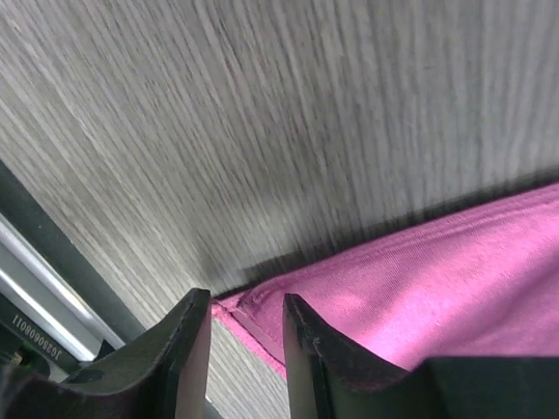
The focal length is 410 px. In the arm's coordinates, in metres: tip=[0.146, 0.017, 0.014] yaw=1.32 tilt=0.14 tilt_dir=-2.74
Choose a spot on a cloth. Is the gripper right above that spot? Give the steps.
Cloth: pixel (484, 280)
Going straight down, the gripper lands at: (246, 287)
Gap right in the image: about 0.082 m
Gap up in the image: about 0.015 m
Image right, in the arm's axes = (cos(yaw), sin(yaw)) = (cos(1.32), sin(1.32)) = (0.248, 0.969)
Image up, in the arm's axes = (-sin(yaw), cos(yaw)) = (-0.969, 0.248)
Move = gap right * image right + gap up * image up = 0.082 * (0.248, 0.969) + 0.015 * (-0.969, 0.248) = (0.006, 0.083) m
Goal = tip + move = (0.146, 0.017) + (0.006, 0.083) = (0.152, 0.100) m
Distance to move = sqrt(0.006^2 + 0.083^2) = 0.083 m
Lined up (within 0.02 m)? 0.083 >= 0.02, so no
